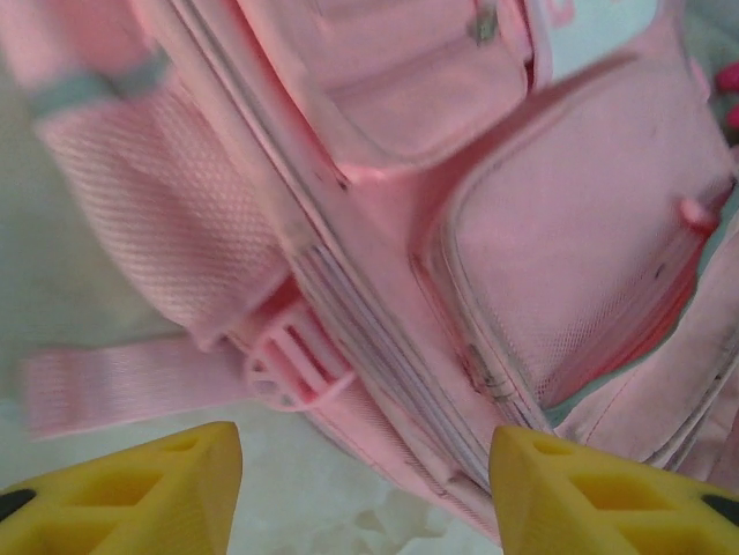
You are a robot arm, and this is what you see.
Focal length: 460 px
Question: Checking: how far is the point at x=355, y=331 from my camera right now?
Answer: 14.4 centimetres from the camera.

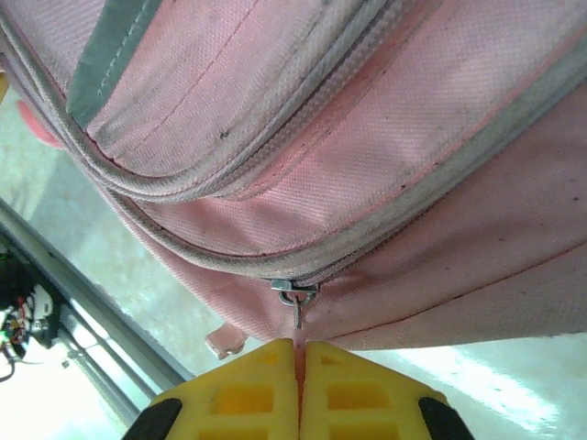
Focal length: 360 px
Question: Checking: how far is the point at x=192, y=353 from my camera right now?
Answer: 25.8 centimetres from the camera.

